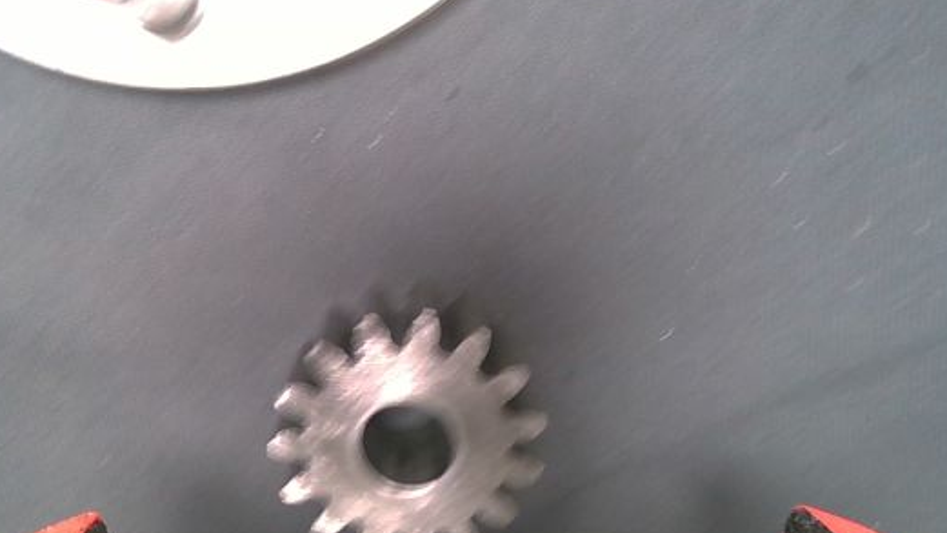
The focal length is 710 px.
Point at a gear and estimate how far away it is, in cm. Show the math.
Location: (426, 379)
Endpoints: (316, 379), (514, 505)
Size in pixels = √((514 − 316)² + (505 − 379)²) = 235 px
Actual size ≈ 3.8 cm
Distance = focal length × actual size / size in pixels = 710 × 3.8 / 235 = 11.5 cm
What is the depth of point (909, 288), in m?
0.124
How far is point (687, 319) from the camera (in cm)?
12.7
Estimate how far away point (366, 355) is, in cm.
10.5
